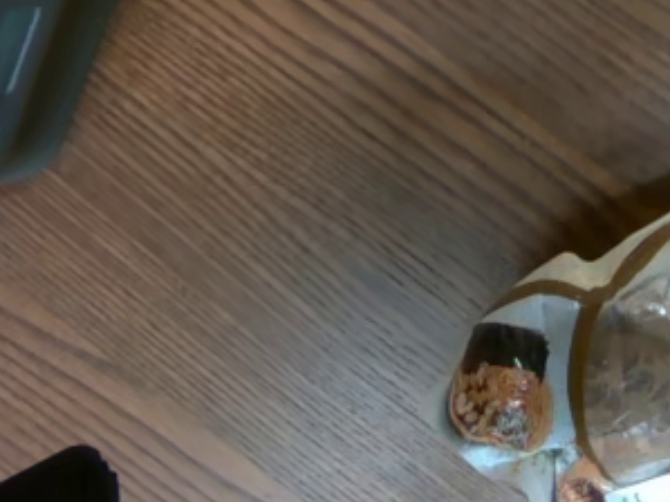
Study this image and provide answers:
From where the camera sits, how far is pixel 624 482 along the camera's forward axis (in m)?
0.199

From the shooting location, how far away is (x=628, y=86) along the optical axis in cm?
19.7

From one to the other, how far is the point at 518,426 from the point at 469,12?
12.1 cm

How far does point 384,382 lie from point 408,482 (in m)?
0.038

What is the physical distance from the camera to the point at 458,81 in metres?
0.217

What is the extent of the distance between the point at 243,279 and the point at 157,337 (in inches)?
1.70

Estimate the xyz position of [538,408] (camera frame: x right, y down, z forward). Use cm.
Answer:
(5.6, 4.4, 19.5)

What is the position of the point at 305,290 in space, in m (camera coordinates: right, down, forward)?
(-0.009, 0.013, 0.255)

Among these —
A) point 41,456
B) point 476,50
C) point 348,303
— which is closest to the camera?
point 476,50

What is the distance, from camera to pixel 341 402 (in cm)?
26.0

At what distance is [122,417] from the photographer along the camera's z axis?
298 mm

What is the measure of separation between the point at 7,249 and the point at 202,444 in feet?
0.335

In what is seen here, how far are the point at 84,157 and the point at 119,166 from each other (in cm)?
1.4

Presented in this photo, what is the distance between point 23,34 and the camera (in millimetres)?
212

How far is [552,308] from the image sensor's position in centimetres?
19.5

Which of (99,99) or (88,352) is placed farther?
(88,352)

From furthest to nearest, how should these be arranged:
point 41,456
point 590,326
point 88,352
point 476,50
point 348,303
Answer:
point 41,456 > point 88,352 > point 348,303 > point 476,50 > point 590,326

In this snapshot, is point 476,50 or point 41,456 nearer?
point 476,50

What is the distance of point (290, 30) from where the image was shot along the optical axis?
0.235 m

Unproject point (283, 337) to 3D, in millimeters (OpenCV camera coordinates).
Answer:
(-16, 30, 262)

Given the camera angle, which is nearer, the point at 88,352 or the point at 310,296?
the point at 310,296

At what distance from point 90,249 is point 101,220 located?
0.012 m

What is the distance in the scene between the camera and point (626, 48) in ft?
0.640
